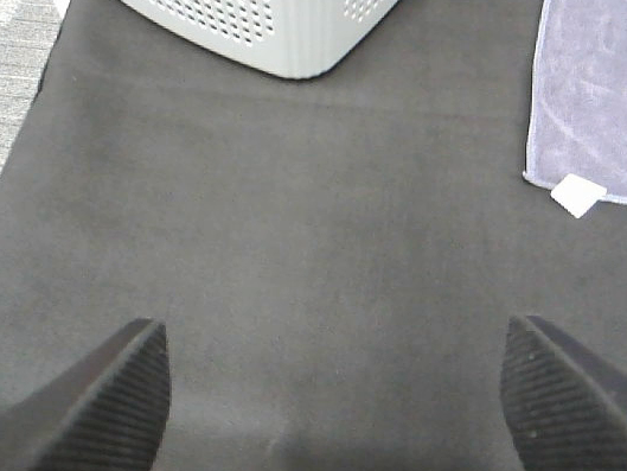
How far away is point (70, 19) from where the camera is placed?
1.652ft

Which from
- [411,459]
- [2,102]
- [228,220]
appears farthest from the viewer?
[2,102]

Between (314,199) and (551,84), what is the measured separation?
22.2 centimetres

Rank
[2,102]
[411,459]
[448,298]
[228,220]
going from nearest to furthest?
[411,459] → [448,298] → [228,220] → [2,102]

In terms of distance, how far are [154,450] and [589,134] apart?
425 millimetres

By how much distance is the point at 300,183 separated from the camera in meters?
0.424

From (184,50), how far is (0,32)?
123.5cm

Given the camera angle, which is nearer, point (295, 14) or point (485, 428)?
point (485, 428)

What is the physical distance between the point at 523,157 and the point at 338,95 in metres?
0.151

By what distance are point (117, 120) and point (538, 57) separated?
34.6 centimetres

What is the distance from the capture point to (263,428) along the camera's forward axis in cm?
34.5

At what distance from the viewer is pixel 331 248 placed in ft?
1.309

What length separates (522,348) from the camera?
0.110 metres

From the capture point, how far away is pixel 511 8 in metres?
0.510

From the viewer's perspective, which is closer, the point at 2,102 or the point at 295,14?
the point at 295,14

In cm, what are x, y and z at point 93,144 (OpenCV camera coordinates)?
(-16.4, -6.8, 44.1)

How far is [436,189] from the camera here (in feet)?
1.383

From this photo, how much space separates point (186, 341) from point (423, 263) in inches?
6.33

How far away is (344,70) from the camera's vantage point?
1.564 feet

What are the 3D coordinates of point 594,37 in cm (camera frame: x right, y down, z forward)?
(24.2, -17.1, 49.3)

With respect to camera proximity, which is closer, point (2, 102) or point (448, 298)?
point (448, 298)

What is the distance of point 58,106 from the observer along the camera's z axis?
0.459 m

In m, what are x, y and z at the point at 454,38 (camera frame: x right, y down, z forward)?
(0.122, -0.170, 0.494)
